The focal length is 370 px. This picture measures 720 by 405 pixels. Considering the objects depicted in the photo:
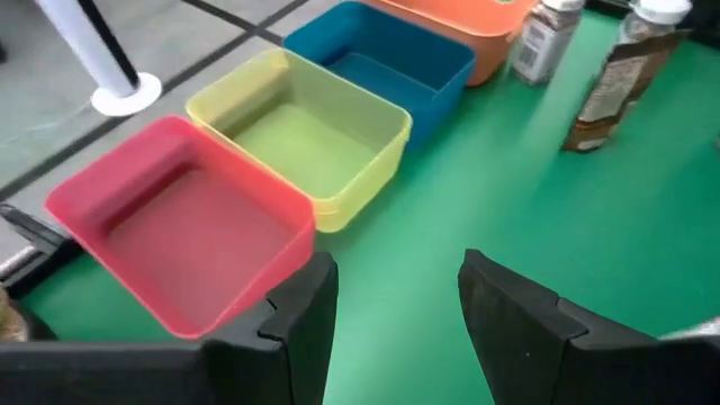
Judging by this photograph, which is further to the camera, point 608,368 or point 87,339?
point 87,339

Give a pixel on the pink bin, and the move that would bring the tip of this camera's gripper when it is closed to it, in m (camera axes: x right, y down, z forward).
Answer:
(180, 231), offset (-0.179, 0.004, 0.226)

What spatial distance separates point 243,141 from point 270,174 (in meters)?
0.134

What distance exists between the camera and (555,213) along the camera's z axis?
1.145 feet

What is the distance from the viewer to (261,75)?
39.0 cm

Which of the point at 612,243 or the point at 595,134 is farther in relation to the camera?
the point at 595,134

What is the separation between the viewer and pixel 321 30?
436 millimetres

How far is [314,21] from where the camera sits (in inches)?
16.62

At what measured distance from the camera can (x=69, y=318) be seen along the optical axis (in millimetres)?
294

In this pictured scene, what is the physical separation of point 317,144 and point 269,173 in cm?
11.8

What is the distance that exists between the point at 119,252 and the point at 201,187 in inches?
3.60

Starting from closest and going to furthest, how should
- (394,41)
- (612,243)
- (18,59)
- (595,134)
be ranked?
(612,243)
(595,134)
(394,41)
(18,59)

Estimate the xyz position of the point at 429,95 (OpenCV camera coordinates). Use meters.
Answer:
(0.080, -0.134, 0.439)

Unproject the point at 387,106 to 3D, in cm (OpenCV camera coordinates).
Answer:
(2.2, -9.1, 33.4)

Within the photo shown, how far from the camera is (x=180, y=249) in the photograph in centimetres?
32.5

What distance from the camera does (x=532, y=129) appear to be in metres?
0.412

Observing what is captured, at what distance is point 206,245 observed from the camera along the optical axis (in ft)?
1.074

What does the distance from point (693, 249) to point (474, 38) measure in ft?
0.937
